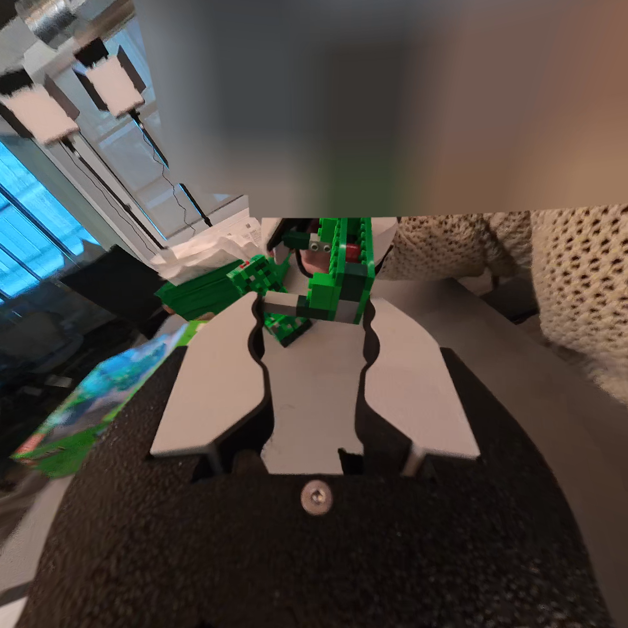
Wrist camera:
nearest pick (the point at (471, 290), the point at (513, 431))	The point at (513, 431).
the point at (52, 13) depth beyond the point at (220, 279)	168.7cm.
Euclidean distance the point at (52, 376) to the point at (52, 13)	331.6cm.
farther object (the point at (1, 431) | the point at (497, 257))	The point at (1, 431).
the point at (52, 376) distance to camera	274.6cm.
the point at (513, 431) distance from the point at (497, 257)	34.1cm.
